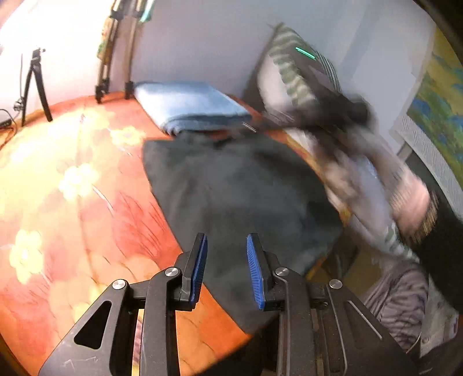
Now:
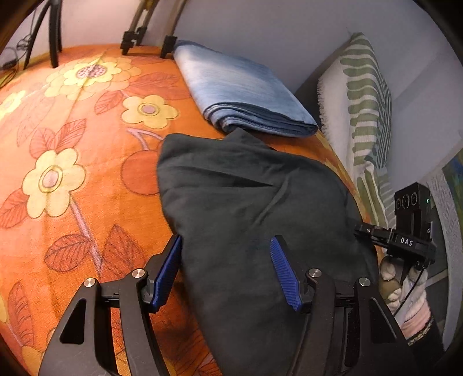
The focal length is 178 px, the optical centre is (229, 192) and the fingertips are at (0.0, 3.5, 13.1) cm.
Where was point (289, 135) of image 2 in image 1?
[228, 126]
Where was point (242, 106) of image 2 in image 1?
[185, 116]
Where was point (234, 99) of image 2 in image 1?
[178, 113]
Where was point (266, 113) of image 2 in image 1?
[205, 116]
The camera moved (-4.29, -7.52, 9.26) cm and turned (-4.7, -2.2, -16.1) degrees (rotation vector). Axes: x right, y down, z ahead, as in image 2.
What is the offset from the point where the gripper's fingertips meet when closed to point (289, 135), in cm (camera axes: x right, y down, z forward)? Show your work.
In image 1: (228, 126)
Lens distortion: too large to triangulate
Depth: about 27.8 cm
Right of the camera: about 10.2 cm
Down from the camera: about -9.6 cm
From the fingertips = (right, down, depth) - fingertips = (10.2, -9.6, 27.8) - (0.0, 3.5, 13.1) = (10.2, -13.1, 14.7) cm
Would closing now pinch that exact spot? no
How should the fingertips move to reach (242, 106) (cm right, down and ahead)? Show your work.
In image 1: (185, 116)
Lens distortion: too large to triangulate
Depth: about 21.1 cm
Right of the camera: about 1.7 cm
Down from the camera: about -11.1 cm
From the fingertips = (right, down, depth) - fingertips = (1.7, -11.1, 21.1) - (0.0, 3.5, 13.1) = (1.7, -14.6, 8.0) cm
Would closing now pinch that exact spot? no
